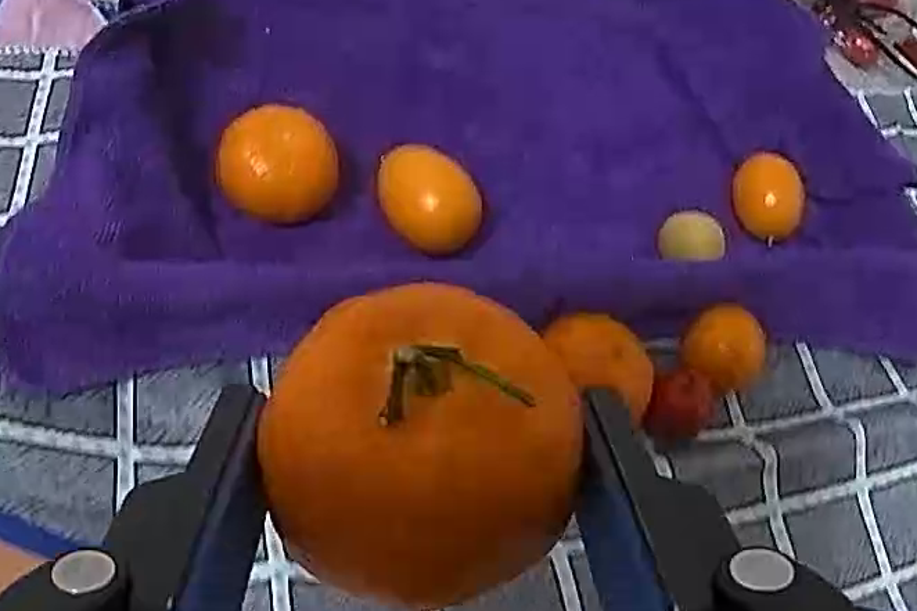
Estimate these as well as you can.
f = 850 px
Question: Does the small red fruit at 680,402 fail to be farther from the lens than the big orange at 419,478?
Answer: no

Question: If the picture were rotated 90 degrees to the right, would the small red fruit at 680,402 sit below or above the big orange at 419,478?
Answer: below

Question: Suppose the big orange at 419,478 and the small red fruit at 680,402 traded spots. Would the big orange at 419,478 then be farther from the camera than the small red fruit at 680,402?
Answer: yes

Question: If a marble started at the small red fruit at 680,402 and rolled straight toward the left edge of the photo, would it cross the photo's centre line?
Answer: yes

